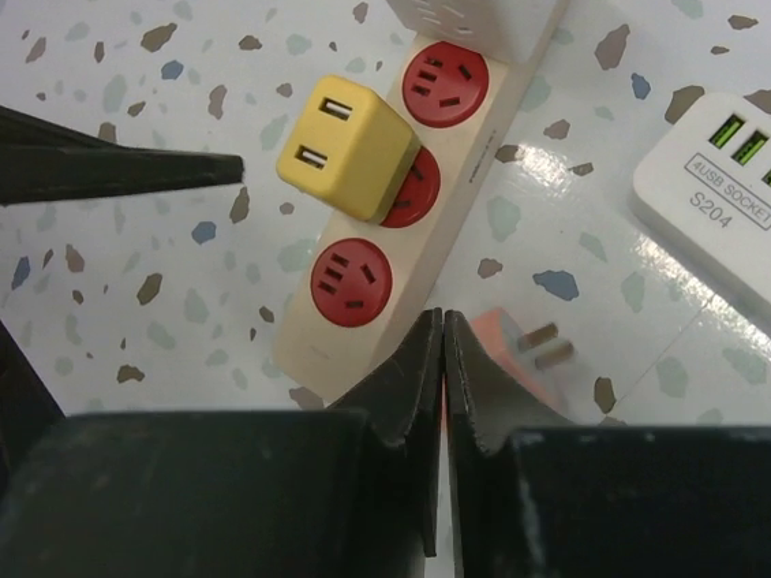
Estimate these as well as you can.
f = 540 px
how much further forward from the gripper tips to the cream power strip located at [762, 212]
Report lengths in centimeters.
I'd say 4.3 cm.
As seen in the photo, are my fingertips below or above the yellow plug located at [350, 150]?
The fingertips appear below the yellow plug located at [350, 150] in the photo.
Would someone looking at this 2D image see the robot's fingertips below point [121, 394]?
No.
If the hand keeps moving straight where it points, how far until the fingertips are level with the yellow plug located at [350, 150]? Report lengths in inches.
2.2 in from the fingertips.
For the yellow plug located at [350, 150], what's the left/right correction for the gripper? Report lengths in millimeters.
My estimate is 30 mm to the left.
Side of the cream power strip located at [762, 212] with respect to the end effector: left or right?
Right, no doubt.
